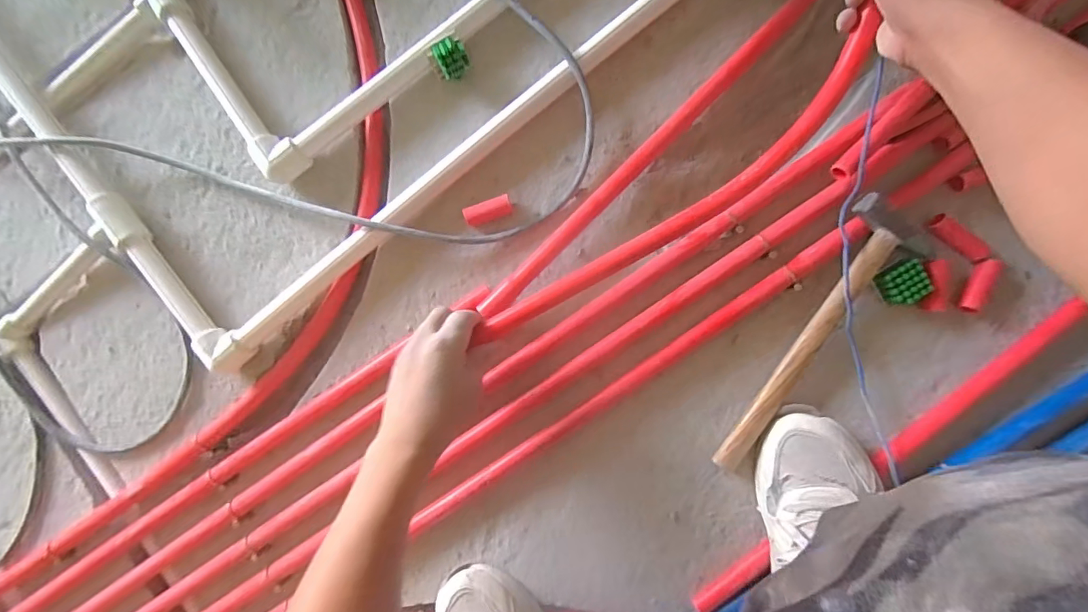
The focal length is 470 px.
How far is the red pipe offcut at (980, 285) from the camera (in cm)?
47.8
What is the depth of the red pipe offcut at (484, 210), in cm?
50.8
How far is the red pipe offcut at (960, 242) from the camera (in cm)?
48.3
